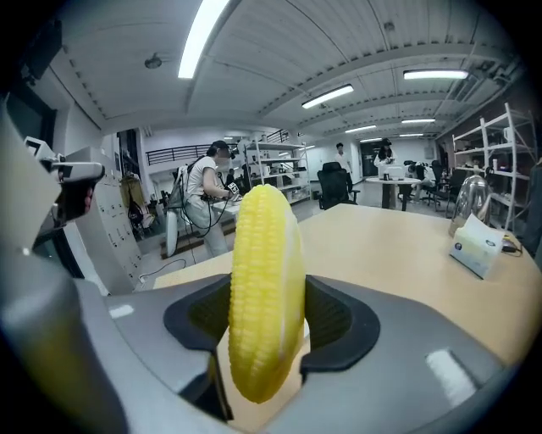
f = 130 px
farther of the point at 342,183 and the point at 273,158	the point at 273,158
straight-line distance the point at 273,158 to the point at 318,168	2.96 metres
the point at 318,168 camera depth	5.33 metres
the point at 229,235 camera depth	2.42 metres
depth reading for the point at 367,110	2.85 metres
line length the point at 220,209 to the point at 195,116	2.70 metres
the point at 220,209 or the point at 195,116 in front	the point at 220,209
range the point at 342,183 to the point at 367,110	3.39 metres
